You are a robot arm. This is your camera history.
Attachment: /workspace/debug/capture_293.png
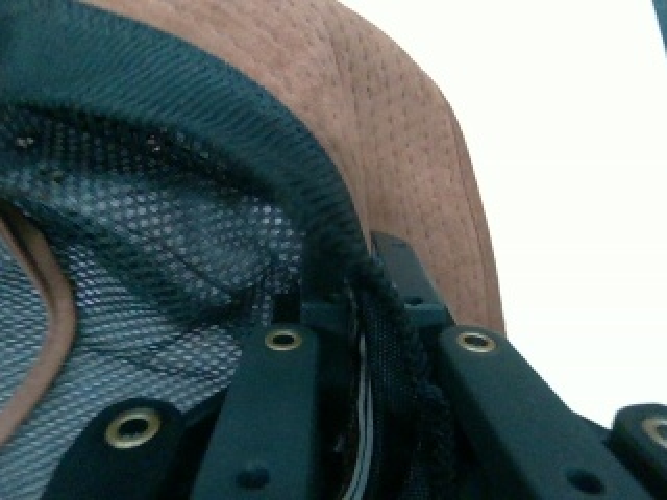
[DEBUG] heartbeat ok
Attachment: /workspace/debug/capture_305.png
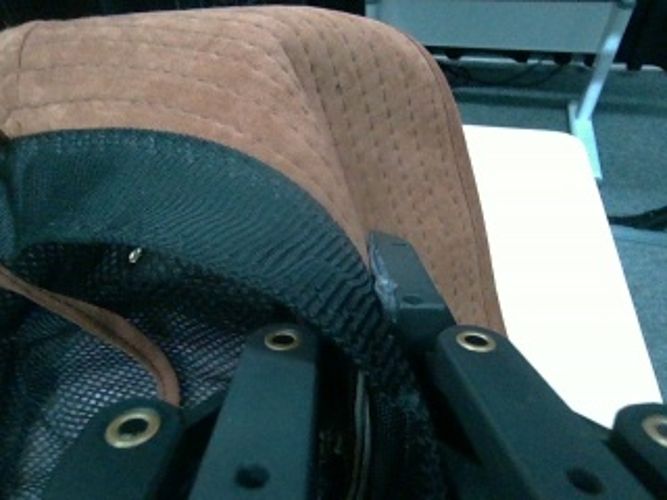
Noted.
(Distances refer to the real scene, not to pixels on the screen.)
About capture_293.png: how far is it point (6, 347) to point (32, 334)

The distance of point (6, 347) from point (32, 334) is about 0.8 centimeters.

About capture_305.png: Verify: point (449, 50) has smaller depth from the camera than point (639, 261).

No.

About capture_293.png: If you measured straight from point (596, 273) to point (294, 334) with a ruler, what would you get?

distance from point (596, 273) to point (294, 334) is roughly 15.3 centimeters

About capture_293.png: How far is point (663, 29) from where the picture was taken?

The image puts point (663, 29) at a depth of 124.6 centimeters.

